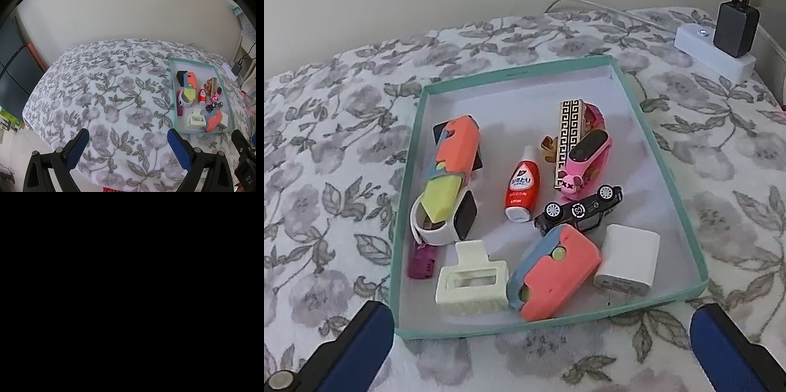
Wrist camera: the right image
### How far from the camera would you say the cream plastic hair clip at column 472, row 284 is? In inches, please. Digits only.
9.8

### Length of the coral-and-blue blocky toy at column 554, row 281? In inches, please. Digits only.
2.7

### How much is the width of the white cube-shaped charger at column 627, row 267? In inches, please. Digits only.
1.6

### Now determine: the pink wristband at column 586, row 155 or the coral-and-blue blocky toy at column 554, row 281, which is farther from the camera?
pink wristband

